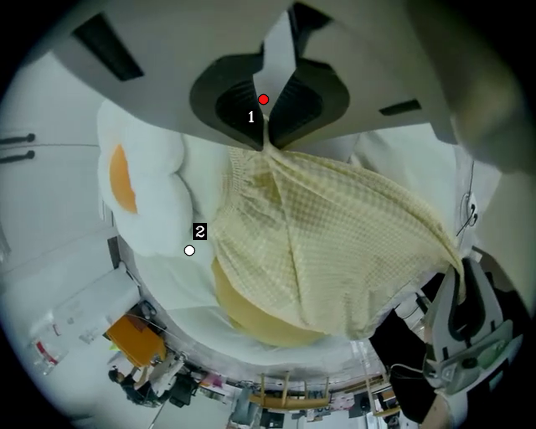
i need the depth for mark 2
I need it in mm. roughly 248 mm
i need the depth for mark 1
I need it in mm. roughly 139 mm
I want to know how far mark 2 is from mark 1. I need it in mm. roughly 310 mm
